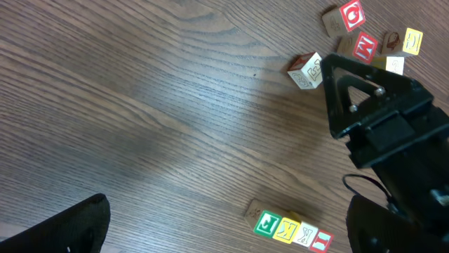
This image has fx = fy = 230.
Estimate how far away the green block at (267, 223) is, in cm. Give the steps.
Real size ≈ 3.0 cm
Edge pixels: (262, 235), (273, 213)
Size in the image = √((273 - 262)² + (235 - 213)²) = 25 px
Distance = focal length × real size / size in the image = 230 × 3.0 / 25 = 27.6 cm
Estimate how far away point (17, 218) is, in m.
0.221
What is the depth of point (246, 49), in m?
0.265
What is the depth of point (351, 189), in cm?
34.3
